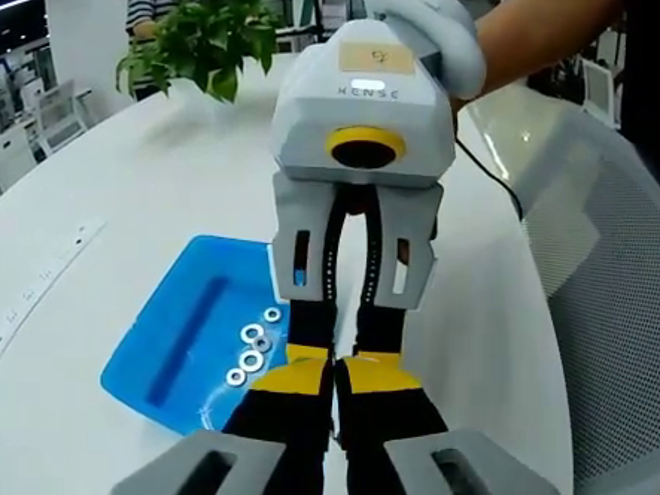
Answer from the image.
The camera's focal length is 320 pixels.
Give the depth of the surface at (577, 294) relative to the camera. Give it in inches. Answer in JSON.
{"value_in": 10.2}
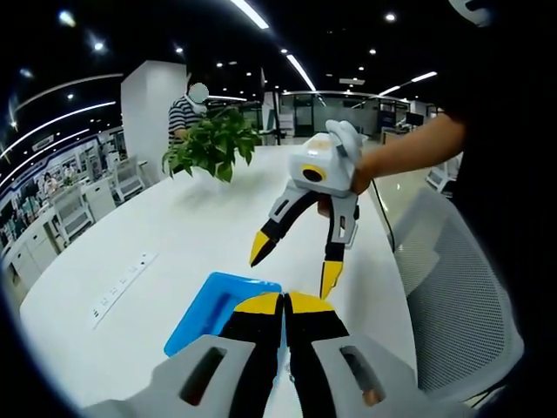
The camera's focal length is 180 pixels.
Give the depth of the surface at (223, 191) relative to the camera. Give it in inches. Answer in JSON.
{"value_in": 29.8}
